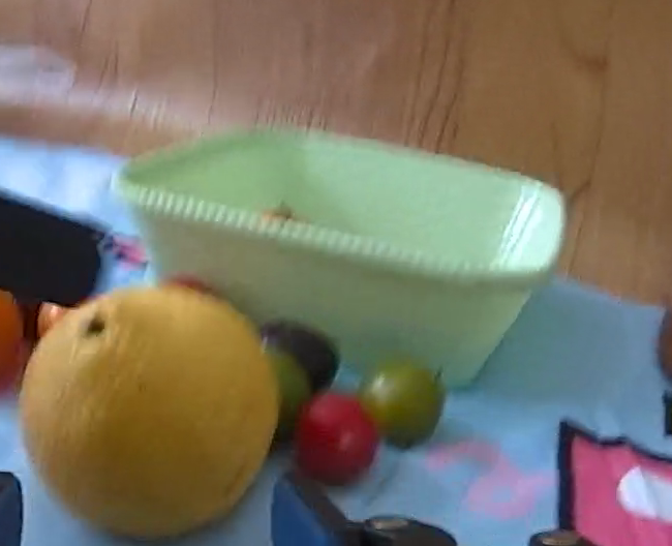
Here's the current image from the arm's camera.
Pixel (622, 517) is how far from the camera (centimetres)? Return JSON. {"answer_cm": 21.2}
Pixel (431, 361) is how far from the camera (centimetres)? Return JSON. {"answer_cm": 26.2}
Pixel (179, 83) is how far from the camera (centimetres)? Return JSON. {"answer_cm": 53.3}
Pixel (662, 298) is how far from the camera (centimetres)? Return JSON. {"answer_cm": 42.1}
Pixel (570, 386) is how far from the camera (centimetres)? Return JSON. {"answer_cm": 28.6}
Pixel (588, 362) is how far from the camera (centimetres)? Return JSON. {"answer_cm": 31.0}
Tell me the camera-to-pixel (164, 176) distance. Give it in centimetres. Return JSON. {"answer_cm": 32.2}
